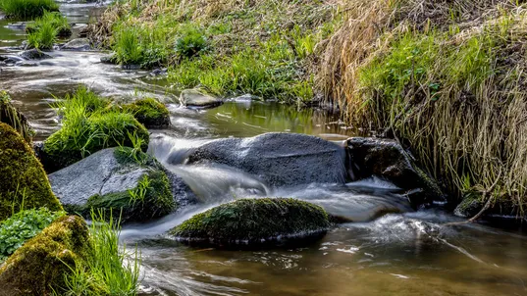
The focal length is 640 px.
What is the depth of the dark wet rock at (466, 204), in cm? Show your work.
Endpoints: (479, 191), (461, 217)
Actual size ~ 34.5 cm
Size in the image = sqrt((479 - 461)**2 + (217 - 191)**2) = 32 px
Depth = focal length * actual size / size in the image = 640 * 34.5 / 32 = 690.0 cm
